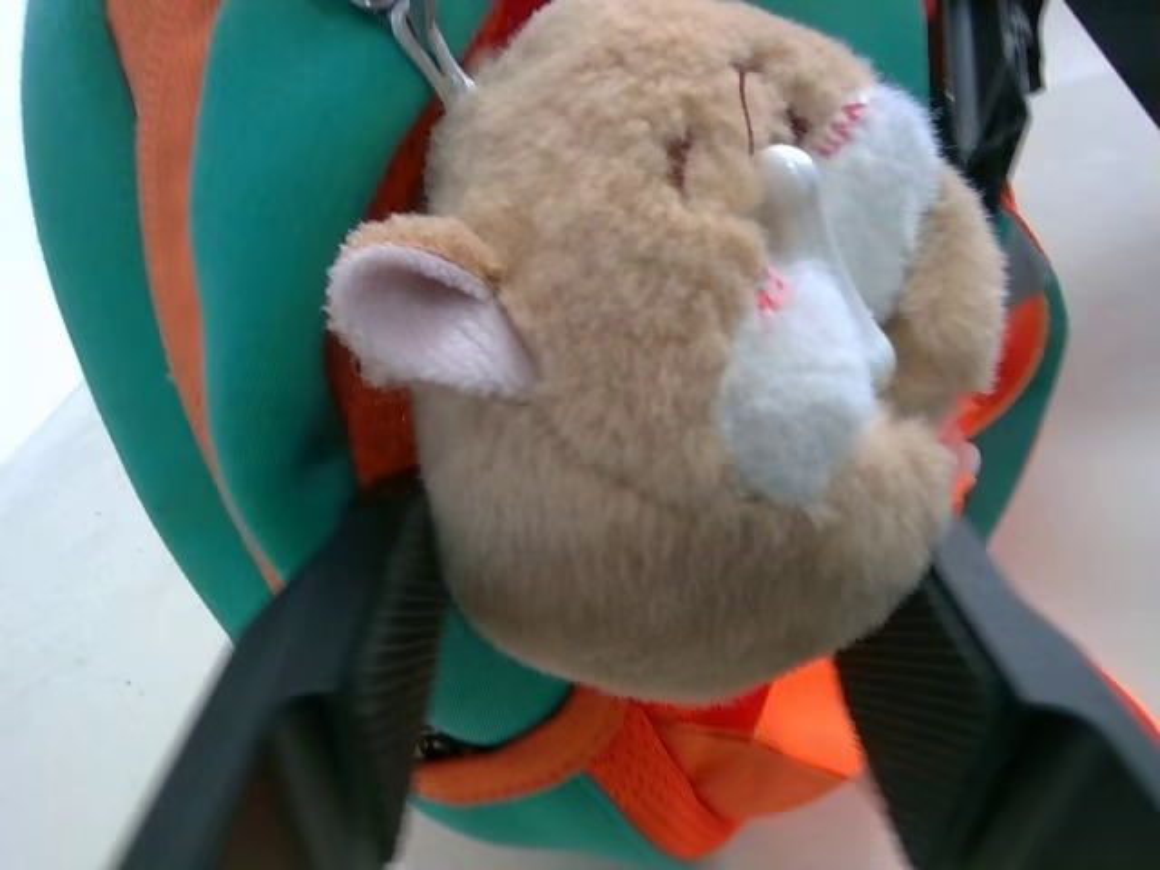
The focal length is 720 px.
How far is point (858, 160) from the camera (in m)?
0.072
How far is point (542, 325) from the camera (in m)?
0.070
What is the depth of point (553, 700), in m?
0.102
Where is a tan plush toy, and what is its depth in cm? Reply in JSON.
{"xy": [686, 312], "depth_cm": 6.5}
